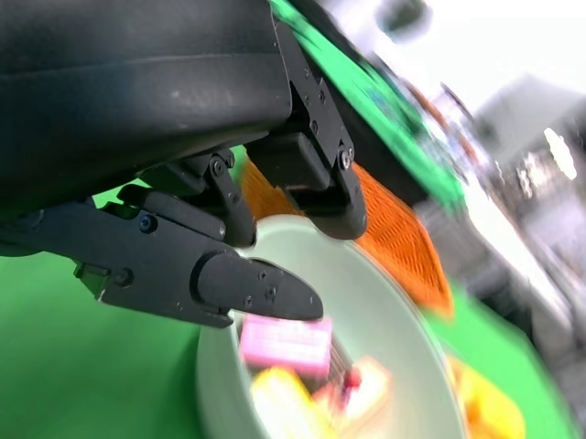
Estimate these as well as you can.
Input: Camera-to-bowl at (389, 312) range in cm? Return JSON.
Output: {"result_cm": 31.9}
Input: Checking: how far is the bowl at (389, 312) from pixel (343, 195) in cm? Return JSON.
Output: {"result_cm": 21.4}
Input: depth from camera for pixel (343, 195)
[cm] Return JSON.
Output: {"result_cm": 13.6}
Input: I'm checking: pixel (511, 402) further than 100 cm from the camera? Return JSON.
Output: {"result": false}
